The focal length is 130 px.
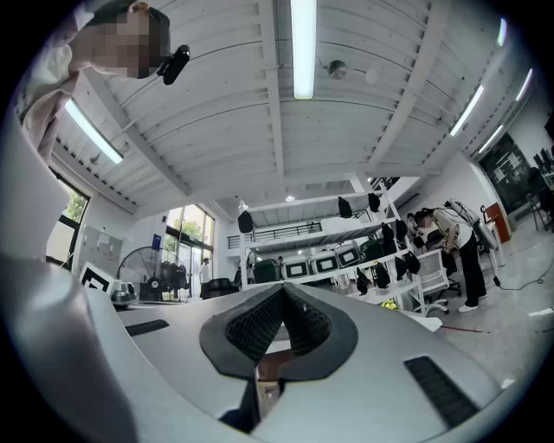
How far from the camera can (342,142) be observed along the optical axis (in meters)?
1.94

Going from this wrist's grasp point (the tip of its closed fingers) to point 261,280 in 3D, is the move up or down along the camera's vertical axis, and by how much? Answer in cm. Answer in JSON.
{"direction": "down", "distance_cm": 59.9}

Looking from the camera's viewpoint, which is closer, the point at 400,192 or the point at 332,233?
the point at 332,233

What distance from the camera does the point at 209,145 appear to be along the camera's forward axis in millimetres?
1657

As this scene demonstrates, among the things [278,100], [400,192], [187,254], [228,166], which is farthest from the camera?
[187,254]

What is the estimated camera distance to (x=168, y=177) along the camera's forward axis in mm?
1771

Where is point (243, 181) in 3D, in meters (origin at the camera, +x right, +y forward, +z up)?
(-0.743, 2.400, 0.775)

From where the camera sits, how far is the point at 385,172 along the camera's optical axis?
7.815ft

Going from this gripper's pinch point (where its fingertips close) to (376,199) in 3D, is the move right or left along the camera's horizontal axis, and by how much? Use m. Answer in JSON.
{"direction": "right", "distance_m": 1.147}

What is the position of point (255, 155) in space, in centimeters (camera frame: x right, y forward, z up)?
(-43.9, 200.5, 109.7)

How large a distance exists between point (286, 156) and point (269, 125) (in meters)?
0.65

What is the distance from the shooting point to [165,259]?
3251 millimetres

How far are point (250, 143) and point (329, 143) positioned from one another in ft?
4.26

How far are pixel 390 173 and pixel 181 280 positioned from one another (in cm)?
640.9

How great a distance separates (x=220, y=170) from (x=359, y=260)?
2575 millimetres

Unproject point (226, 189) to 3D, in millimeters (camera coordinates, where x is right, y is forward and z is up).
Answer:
(-1082, 2373, 627)

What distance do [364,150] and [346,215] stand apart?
1.72m

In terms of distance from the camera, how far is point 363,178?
2.20 metres

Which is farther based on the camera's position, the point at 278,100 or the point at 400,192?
the point at 400,192

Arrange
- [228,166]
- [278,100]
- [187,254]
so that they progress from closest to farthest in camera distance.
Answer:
1. [278,100]
2. [228,166]
3. [187,254]

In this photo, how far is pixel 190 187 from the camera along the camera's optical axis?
2354 millimetres

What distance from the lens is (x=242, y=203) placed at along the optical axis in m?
1.54

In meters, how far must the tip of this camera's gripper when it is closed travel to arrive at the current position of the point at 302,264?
1.37

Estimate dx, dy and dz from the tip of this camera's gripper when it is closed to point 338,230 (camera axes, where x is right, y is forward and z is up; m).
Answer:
(0.617, 1.257, -0.048)

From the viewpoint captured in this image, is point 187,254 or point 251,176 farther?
point 187,254

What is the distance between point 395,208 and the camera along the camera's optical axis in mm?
1415

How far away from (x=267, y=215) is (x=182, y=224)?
4544mm
